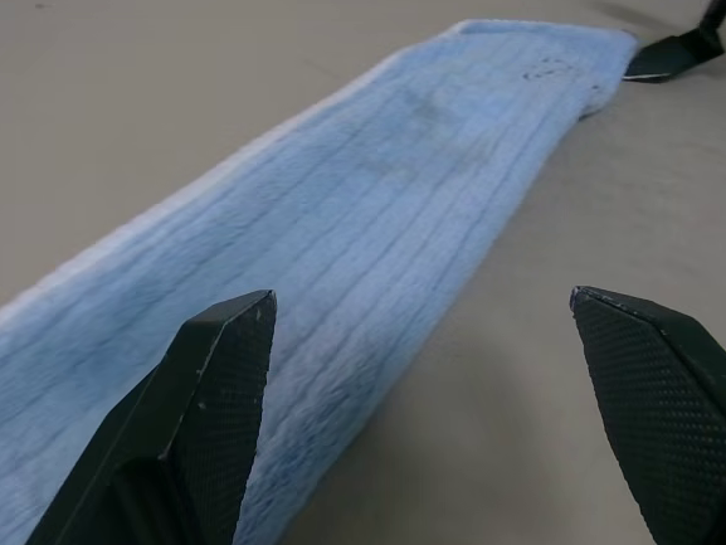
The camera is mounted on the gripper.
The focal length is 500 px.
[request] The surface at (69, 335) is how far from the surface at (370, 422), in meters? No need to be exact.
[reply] 0.09
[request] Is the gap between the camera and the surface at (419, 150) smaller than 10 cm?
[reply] No
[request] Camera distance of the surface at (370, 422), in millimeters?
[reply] 148
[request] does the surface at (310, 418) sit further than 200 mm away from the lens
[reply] No
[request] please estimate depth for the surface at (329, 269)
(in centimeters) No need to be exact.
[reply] 16
